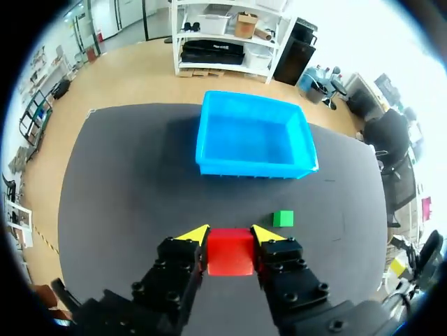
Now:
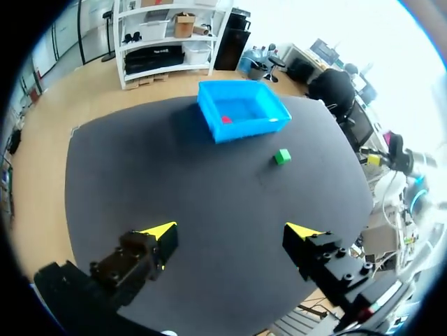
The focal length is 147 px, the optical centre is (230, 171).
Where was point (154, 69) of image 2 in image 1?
[210, 63]
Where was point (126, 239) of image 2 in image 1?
on the gripper
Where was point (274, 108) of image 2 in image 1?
[303, 147]
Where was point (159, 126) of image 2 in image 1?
[155, 135]
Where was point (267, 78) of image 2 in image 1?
[326, 102]
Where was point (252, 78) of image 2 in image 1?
[310, 98]
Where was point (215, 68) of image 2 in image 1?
[274, 78]
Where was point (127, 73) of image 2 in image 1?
[182, 61]
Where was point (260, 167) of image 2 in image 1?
[245, 223]
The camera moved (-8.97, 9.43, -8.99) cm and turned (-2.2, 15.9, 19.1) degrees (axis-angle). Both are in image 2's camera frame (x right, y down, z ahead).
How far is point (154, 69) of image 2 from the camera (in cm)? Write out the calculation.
Same point in image 1: (210, 63)
Lens distortion: too large to triangulate
Depth ≈ 121.1 cm
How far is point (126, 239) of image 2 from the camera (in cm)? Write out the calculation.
Same point in image 1: it moves with the camera, so can't triangulate
Depth ≈ 6.2 cm
